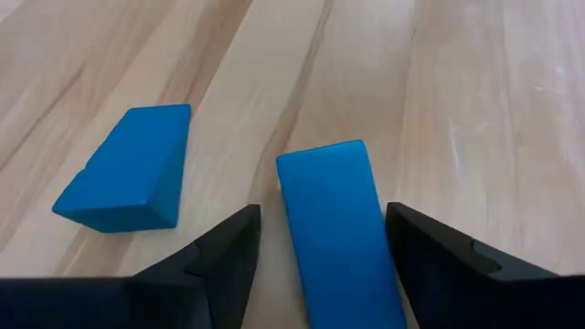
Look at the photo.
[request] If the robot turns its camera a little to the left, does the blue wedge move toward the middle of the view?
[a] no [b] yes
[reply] b
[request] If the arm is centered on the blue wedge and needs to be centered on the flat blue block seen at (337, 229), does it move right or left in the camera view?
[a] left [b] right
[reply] b
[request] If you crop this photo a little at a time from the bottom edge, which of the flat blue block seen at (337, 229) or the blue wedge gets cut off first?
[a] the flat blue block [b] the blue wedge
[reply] a
